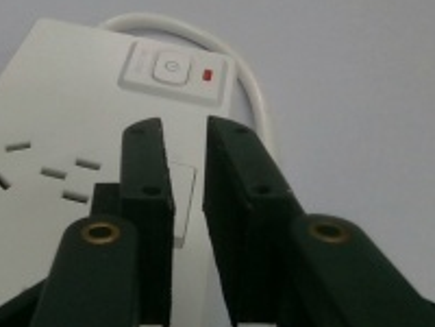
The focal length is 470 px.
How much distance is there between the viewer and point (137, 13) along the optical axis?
0.225m

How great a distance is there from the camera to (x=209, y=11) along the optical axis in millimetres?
252

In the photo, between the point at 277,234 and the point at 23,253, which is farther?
the point at 23,253

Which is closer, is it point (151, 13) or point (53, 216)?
point (53, 216)

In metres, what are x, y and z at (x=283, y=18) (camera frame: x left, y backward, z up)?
(-0.035, -0.261, 0.079)

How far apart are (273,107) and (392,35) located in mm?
98

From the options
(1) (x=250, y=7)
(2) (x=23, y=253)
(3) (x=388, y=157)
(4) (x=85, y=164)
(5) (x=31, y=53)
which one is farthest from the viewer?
(1) (x=250, y=7)

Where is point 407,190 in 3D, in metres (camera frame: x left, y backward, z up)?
(-0.072, -0.198, -0.010)

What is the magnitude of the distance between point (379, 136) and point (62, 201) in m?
0.142

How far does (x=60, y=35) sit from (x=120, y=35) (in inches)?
0.98

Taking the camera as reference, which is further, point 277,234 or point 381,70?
point 381,70

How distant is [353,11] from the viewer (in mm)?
278

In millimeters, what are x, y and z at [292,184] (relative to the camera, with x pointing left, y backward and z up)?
(-28, -189, -8)

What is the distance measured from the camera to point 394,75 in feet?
0.807

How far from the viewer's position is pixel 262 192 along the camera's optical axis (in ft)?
0.262

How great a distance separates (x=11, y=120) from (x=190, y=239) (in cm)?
7.0

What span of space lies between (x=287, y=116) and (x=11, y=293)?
138 millimetres

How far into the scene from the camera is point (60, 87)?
161 millimetres

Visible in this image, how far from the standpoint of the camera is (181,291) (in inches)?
4.90

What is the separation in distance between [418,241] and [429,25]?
0.495 ft

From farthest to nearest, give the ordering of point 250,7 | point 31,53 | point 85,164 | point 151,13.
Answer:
point 250,7
point 151,13
point 31,53
point 85,164

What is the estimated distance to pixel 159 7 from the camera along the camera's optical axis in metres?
0.247

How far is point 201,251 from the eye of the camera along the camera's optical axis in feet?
0.437
